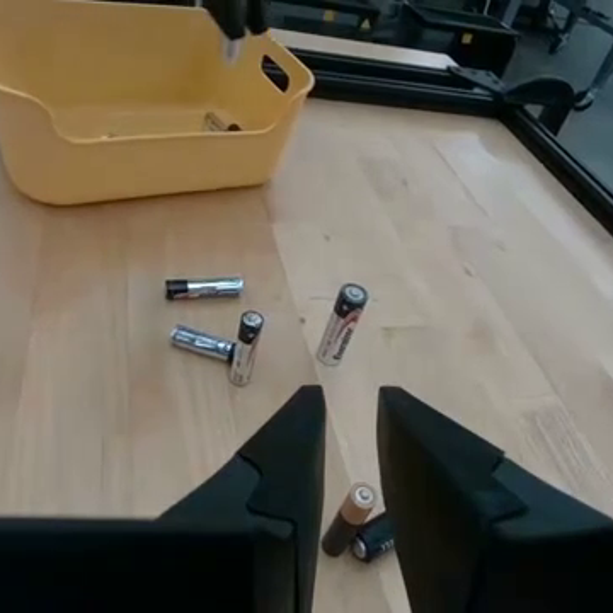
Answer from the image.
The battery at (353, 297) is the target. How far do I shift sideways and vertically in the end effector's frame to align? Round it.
1 centimetre right / 3 centimetres down

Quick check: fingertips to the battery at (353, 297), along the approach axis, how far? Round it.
15 centimetres

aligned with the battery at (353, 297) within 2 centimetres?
no

